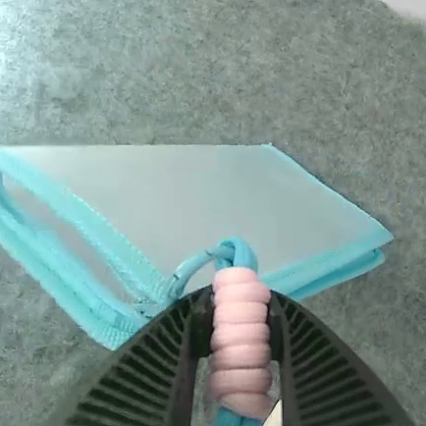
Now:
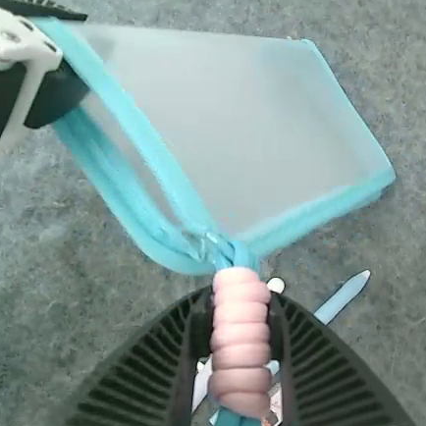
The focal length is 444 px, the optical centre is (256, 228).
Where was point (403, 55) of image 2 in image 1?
[395, 153]
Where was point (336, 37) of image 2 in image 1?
[326, 143]
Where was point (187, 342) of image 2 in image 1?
on the gripper
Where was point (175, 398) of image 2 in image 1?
on the gripper
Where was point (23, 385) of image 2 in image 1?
out of view
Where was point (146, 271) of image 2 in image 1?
hidden
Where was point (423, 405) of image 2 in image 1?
out of view
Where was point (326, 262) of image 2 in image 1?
hidden
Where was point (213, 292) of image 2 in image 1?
on the gripper
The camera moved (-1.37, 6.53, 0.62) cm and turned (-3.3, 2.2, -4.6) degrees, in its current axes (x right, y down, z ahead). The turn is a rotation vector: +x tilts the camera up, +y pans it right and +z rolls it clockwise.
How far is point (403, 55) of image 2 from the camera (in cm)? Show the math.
Match in image 1: (395, 153)
Lens distortion: small
With the camera's turn undone = (395, 153) rotated by (3.3, -2.2, 4.6) degrees = (384, 138)
Disparity in y = 138 - 55 = 83 px
Pixels from centre = 138 - 228 = -90 px
Depth = (focal length × move down - pixels from centre × move ahead) / disparity = (444 × 6.53 - (-90) × 0.62) / 83 = (2899.32 - (-55.8)) / 83 = 2955.12 / 83 = 35.6 cm
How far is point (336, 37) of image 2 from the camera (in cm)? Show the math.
Match in image 1: (326, 143)
Lens distortion: small
With the camera's turn undone = (326, 143) rotated by (3.3, -2.2, 4.6) degrees = (317, 122)
Disparity in y = 122 - 37 = 85 px
Pixels from centre = 122 - 228 = -106 px
Depth = (focal length × move down - pixels from centre × move ahead) / disparity = (444 × 6.53 - (-106) × 0.62) / 85 = (2899.32 - (-65.72)) / 85 = 2965.04 / 85 = 34.9 cm
